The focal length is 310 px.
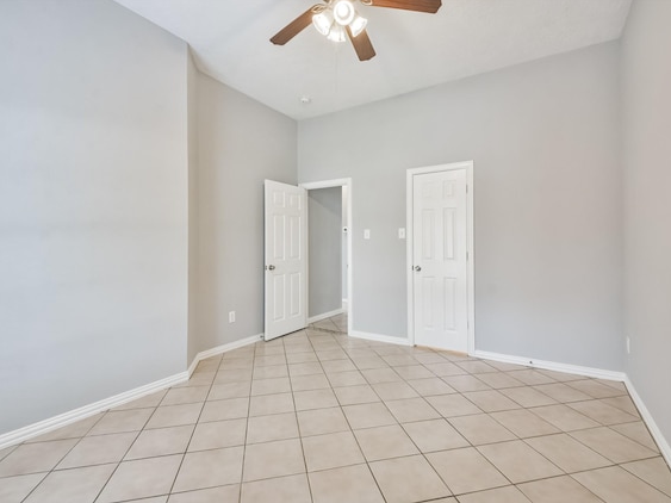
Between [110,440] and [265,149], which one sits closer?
[110,440]

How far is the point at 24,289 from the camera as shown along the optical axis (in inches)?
75.2

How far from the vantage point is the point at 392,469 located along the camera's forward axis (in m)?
1.59

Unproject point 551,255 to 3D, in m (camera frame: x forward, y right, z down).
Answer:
(2.80, 1.99, 0.04)

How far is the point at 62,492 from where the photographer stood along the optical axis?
4.88ft

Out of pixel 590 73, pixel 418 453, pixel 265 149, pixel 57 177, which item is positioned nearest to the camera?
pixel 418 453

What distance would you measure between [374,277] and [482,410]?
6.29 feet

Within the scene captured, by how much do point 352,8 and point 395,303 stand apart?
9.24 ft

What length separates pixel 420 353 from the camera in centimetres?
330

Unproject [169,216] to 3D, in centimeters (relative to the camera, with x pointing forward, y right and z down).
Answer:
(262, -138, -29)

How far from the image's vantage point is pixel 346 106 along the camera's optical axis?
3915mm

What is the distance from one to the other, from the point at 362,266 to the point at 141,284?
2.35 meters

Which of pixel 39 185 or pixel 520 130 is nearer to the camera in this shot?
pixel 39 185

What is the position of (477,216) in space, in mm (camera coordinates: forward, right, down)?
(3142, 1462, -359)

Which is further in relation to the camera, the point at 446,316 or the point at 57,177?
the point at 446,316

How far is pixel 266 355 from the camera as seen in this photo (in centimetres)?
332

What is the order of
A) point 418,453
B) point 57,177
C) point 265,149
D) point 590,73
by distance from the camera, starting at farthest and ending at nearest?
point 265,149 > point 590,73 > point 57,177 > point 418,453

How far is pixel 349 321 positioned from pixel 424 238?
4.63 ft

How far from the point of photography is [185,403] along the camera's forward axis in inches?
91.7

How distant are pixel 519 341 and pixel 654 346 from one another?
3.90ft

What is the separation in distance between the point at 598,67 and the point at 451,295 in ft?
7.88

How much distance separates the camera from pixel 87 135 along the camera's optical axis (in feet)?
7.11

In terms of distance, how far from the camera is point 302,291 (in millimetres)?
4303
